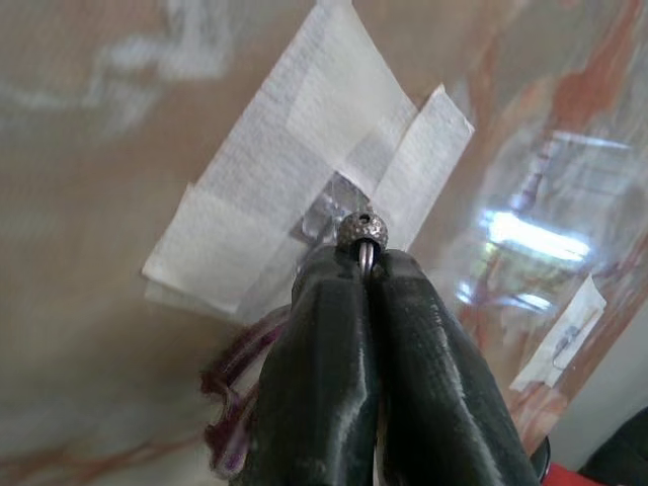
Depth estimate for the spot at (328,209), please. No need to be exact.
The camera is 13 cm from the spot at (328,209).

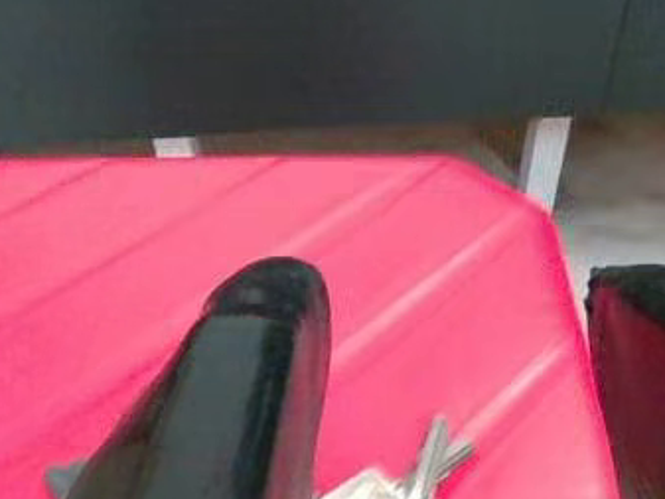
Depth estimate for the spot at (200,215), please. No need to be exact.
The camera is 29 cm from the spot at (200,215).

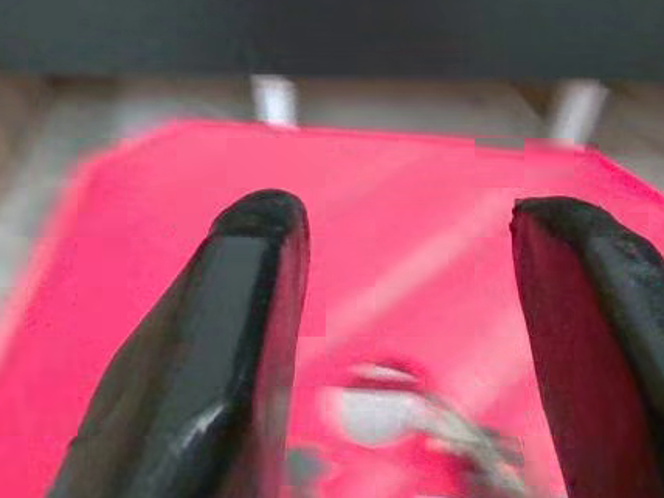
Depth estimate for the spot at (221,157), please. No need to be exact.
The camera is 26 cm from the spot at (221,157).

